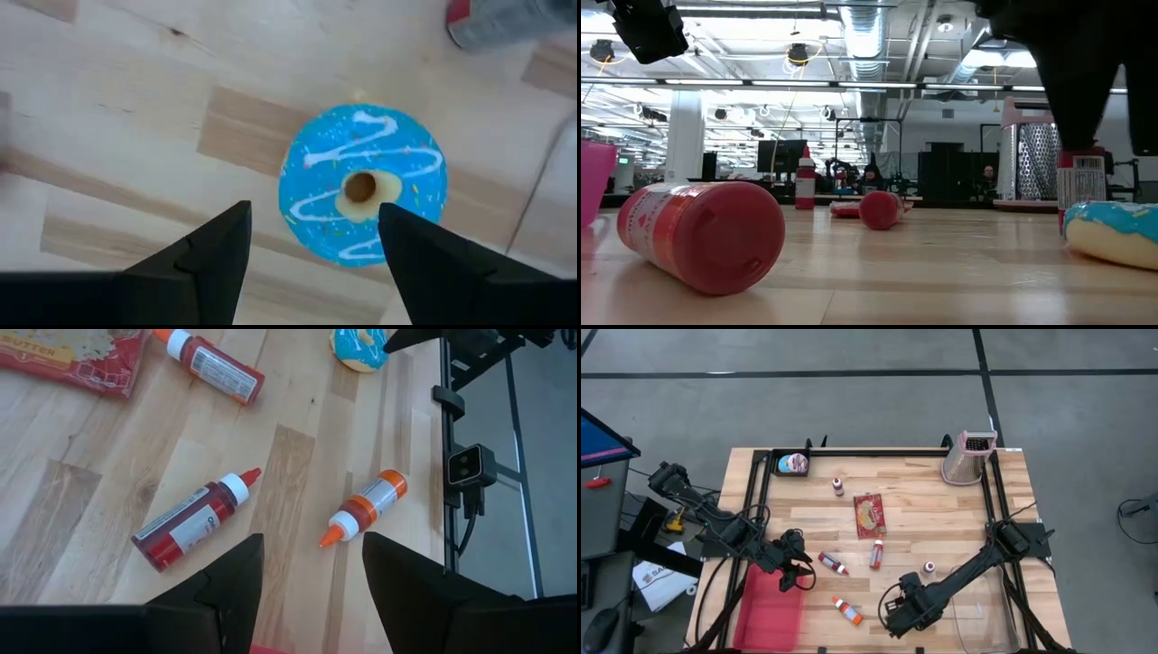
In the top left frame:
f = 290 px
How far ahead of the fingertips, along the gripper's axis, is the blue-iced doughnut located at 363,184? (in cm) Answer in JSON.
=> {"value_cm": 4.4}
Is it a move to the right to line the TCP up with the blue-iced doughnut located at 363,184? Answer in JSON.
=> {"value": true}
